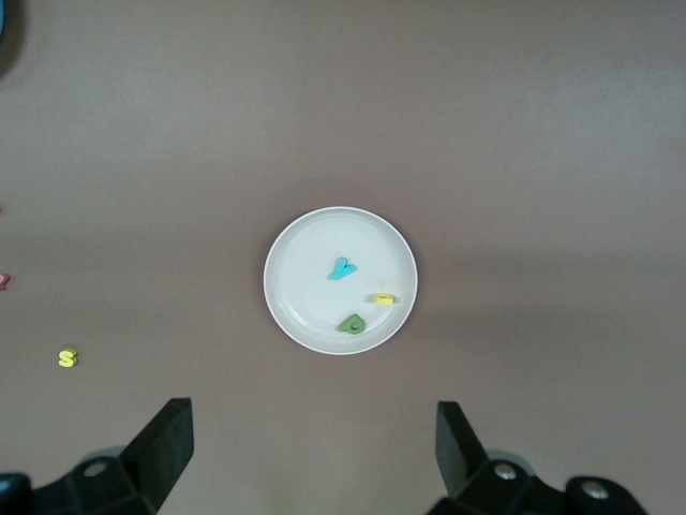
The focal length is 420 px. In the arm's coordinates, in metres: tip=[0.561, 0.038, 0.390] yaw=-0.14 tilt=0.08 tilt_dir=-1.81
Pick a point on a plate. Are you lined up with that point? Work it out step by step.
Plate: pixel (339, 256)
Going straight down, the gripper lands at: (336, 247)
Offset right in the image: about 0.003 m
Offset up in the image: about -0.013 m
Image right, in the arm's axes = (cos(yaw), sin(yaw)) = (cos(-0.14), sin(-0.14)) = (0.990, -0.140)
Image up, in the arm's axes = (-sin(yaw), cos(yaw)) = (0.140, 0.990)
Move = offset right * image right + offset up * image up = 0.003 * (0.990, -0.140) + (-0.013) * (0.140, 0.990) = (0.001, -0.013) m
Goal = tip + move = (0.561, 0.038) + (0.001, -0.013) = (0.562, 0.025) m
Distance to move = sqrt(0.001^2 + (-0.013)^2) = 0.013 m
Lined up (within 0.02 m)? 0.013 < 0.02, so yes
